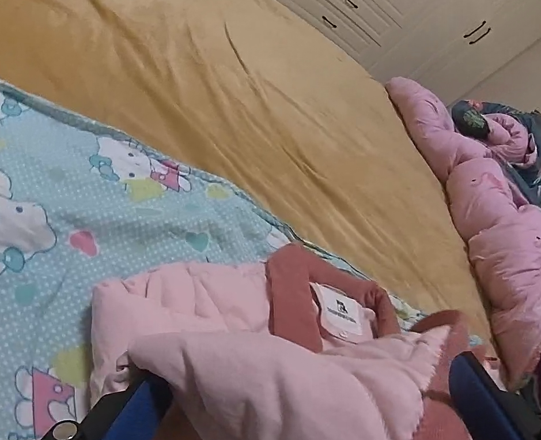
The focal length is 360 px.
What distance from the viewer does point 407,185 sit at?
96.2cm

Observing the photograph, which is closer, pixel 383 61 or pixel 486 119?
pixel 486 119

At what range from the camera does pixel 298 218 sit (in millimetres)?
506

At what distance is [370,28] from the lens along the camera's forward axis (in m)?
2.16

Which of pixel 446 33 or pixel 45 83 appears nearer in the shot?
pixel 45 83

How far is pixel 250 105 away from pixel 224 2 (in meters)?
0.51

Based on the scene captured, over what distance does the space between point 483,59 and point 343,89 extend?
6.561ft

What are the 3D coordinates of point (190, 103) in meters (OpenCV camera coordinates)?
(-0.119, -0.172, 0.494)

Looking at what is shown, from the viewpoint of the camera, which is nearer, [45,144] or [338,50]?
[45,144]

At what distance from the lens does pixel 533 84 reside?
76.13 inches

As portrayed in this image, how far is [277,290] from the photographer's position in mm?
343

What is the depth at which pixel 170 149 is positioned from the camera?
420mm

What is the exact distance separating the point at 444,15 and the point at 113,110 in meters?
2.50

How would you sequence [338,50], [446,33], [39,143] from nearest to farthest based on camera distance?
[39,143]
[338,50]
[446,33]

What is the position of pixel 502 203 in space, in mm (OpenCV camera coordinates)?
(745, -73, 974)

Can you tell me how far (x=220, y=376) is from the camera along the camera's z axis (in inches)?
3.50

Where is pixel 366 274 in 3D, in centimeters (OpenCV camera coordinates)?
(15.1, 8.5, 54.0)

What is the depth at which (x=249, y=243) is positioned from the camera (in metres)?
0.41

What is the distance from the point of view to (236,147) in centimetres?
50.4

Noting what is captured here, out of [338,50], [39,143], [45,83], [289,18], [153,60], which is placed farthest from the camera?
[338,50]

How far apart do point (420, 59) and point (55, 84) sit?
2.59m

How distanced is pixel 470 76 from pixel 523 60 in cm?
49.1

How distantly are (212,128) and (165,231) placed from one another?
207 millimetres
